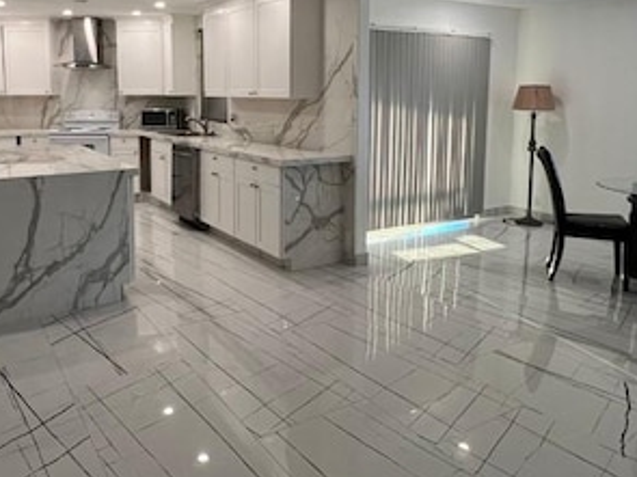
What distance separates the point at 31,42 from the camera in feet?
21.7

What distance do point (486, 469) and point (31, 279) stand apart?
281 cm

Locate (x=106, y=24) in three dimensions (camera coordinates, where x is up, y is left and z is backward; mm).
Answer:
(2786, 2764, -6859)

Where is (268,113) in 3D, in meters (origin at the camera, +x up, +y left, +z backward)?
(1.31, 0.53, -5.70)

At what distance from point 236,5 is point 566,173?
419 centimetres

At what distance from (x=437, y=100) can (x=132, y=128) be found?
12.8ft

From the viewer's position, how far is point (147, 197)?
7418 millimetres

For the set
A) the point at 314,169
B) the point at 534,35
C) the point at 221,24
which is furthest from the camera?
the point at 534,35

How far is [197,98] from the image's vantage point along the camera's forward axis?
694 cm

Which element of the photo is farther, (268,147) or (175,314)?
(268,147)

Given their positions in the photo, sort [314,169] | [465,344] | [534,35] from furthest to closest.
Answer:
[534,35]
[314,169]
[465,344]

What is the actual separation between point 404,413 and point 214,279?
2.17m

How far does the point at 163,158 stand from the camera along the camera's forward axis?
6.50 meters

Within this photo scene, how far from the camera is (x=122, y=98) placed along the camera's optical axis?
7296 millimetres

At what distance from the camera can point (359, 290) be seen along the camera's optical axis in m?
4.47

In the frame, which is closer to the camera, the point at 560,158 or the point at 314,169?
the point at 314,169

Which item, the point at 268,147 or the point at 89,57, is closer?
the point at 268,147

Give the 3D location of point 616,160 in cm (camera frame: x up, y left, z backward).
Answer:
(88, -310, -635)

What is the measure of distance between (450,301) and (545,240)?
2387mm

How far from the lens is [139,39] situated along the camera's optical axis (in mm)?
6796

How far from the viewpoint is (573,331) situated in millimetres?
3905

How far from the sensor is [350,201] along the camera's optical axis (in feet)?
16.3

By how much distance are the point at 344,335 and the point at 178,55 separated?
4630 mm
